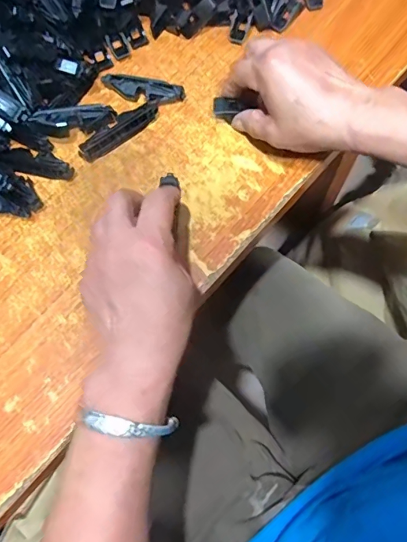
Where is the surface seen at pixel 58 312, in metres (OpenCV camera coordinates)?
(-0.121, 0.034, 0.356)

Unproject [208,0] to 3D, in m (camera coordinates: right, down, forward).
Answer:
(0.005, -0.259, 0.409)

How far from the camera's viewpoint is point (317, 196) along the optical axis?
1001 millimetres

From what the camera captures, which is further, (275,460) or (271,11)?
(275,460)

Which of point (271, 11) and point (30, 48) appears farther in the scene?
point (271, 11)

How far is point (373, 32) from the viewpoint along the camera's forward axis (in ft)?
1.364

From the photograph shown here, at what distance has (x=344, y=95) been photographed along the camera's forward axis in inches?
12.10

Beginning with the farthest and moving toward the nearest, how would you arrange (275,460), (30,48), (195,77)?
(275,460) > (195,77) > (30,48)

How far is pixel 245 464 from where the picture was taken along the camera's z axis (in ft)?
1.390

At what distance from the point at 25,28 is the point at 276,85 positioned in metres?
0.247

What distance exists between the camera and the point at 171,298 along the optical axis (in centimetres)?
27.9

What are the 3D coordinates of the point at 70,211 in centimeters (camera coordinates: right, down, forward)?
(-12.0, -5.3, 38.4)

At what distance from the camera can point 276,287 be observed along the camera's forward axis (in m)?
0.525

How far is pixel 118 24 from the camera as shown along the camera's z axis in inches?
16.85

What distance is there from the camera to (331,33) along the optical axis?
16.53 inches

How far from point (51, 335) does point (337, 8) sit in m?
0.414

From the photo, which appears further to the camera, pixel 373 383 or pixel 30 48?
pixel 373 383

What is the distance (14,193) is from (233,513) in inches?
13.43

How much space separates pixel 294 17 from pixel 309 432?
43.2 cm

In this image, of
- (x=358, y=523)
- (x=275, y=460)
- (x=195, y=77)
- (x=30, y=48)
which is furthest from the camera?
(x=275, y=460)

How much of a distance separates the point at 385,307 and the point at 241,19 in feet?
1.629

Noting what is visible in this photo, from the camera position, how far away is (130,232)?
0.286m

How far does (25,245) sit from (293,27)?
33.4 cm
